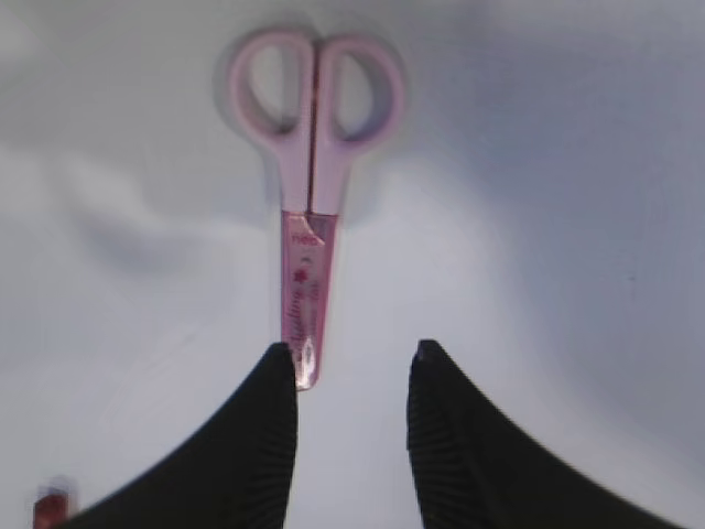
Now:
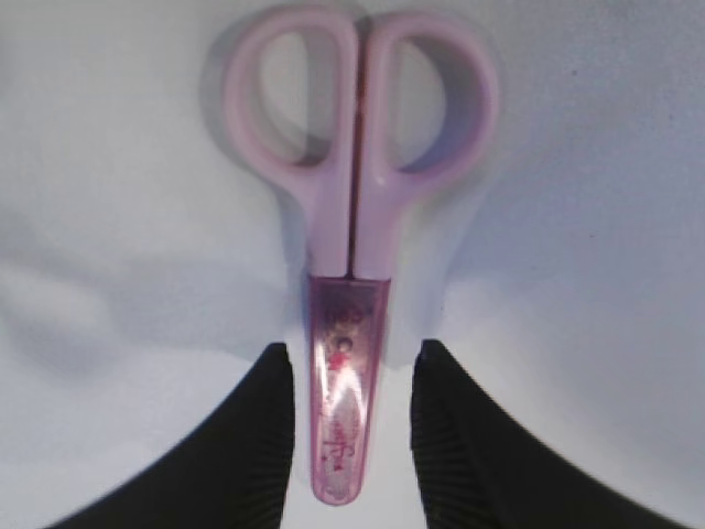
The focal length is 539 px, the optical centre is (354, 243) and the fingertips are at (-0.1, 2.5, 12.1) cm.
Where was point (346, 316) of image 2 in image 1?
[306, 240]
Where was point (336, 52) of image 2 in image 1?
[300, 60]
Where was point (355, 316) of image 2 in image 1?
[313, 240]
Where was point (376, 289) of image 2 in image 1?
[328, 221]
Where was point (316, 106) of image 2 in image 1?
[288, 96]
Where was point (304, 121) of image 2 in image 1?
[280, 105]
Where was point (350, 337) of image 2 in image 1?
[309, 257]
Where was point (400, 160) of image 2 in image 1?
[343, 133]
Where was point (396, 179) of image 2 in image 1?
[338, 144]
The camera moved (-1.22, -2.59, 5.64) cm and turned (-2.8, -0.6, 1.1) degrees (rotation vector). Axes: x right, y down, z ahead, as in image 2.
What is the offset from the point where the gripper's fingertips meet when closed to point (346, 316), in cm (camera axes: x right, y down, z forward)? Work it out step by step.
Same point in image 1: (306, 240)
Lens distortion: small
Corrected for the turn = (306, 240) rotated by (2.8, 0.6, -1.1) degrees = (311, 215)
Disparity in y = 215 - 316 = -101 px
Pixels from centre = 215 - 243 = -28 px
Depth = (focal length × move down - pixels from centre × move ahead) / disparity = (539 × (-2.59) - (-28) × 5.64) / (-101) = (-1396.01 - (-157.92)) / (-101) = -1238.09 / (-101) = 12.3 cm
Right of the camera = (x - centre x) × depth / focal length = (346 - 354) × 12.3 / 539 = -0.2 cm
Down from the camera = (y - centre y) × depth / focal length = (316 - 243) × 12.3 / 539 = 1.7 cm
From the fingertips = (right, down, depth) - fingertips = (-0.2, 1.7, 12.3) - (-0.1, 2.5, 12.1) = (-0.1, -0.8, 0.2) cm
If I closed now, would that point be between the fingertips? maybe
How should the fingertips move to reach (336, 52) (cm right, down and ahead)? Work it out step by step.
Same point in image 1: (300, 60)
Lens distortion: small
Corrected for the turn = (300, 60) rotated by (2.8, 0.6, -1.1) degrees = (301, 31)
Disparity in x = 301 - 336 = -35 px
Pixels from centre = 301 - 354 = -53 px
Depth = (focal length × move right - pixels from centre × move ahead) / disparity = (539 × (-1.22) - (-53) × 5.64) / (-35) = (-657.58 - (-298.92)) / (-35) = -358.66 / (-35) = 10.2 cm
Right of the camera = (x - centre x) × depth / focal length = (336 - 354) × 10.2 / 539 = -0.3 cm
Down from the camera = (y - centre y) × depth / focal length = (52 - 243) × 10.2 / 539 = -3.6 cm
From the fingertips = (right, down, depth) - fingertips = (-0.3, -3.6, 10.2) - (-0.1, 2.5, 12.1) = (-0.2, -6.1, -1.9) cm
If I closed now, would that point be between the fingertips? no
